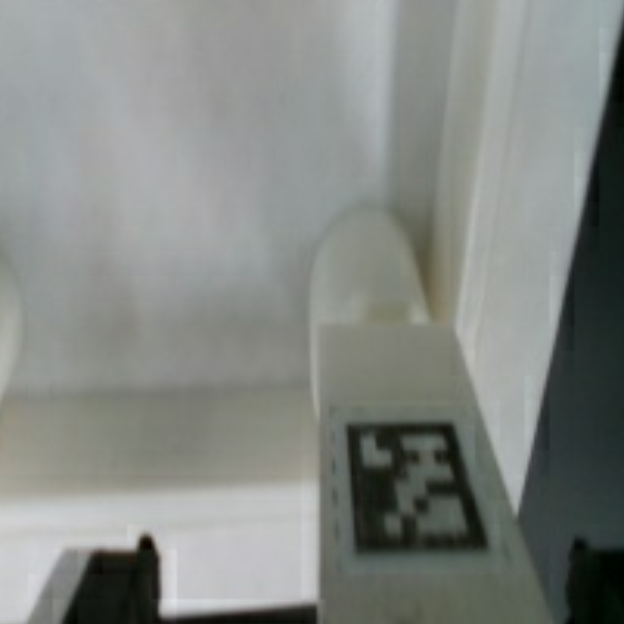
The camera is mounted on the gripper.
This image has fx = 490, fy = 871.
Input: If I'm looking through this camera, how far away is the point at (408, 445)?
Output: Approx. 8.7cm.
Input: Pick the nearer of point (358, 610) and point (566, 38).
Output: Point (358, 610).
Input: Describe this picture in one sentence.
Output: A blurry close-up shows a pale block with a printed marker on it in front of a large white surface with a raised rim, with dark gripper parts at the bottom edge.
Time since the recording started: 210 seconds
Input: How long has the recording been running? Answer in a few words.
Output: 210 seconds
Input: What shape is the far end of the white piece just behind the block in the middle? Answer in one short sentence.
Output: Its far end is rounded.
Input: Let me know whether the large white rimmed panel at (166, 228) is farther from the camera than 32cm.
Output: No.
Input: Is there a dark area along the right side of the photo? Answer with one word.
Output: Yes
